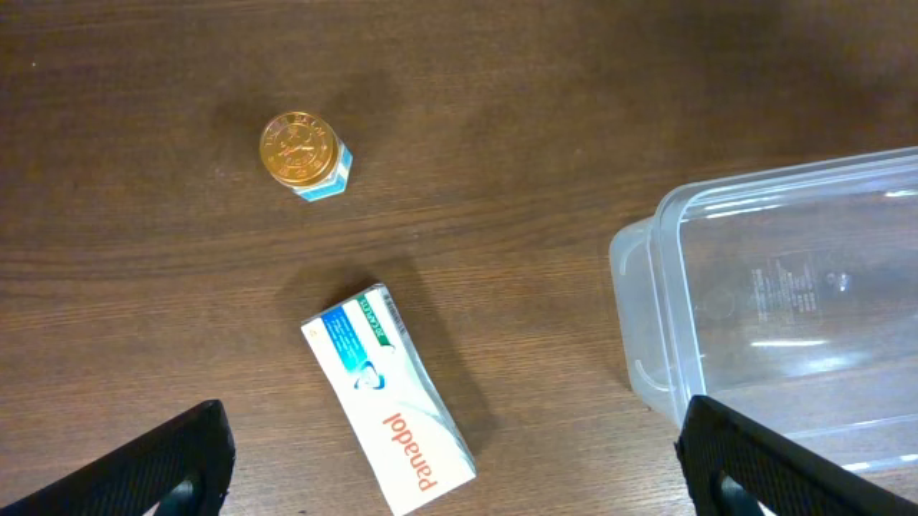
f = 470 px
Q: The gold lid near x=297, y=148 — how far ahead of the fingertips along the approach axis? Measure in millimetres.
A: 171 mm.
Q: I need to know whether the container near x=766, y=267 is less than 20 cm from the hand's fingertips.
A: No.
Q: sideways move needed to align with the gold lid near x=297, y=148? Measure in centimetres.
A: 8.4 cm left.
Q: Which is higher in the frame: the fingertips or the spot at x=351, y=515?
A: The fingertips.
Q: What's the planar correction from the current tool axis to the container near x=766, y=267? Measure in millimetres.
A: 198 mm right, 64 mm down.
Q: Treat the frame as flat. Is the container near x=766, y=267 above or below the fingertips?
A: Above.
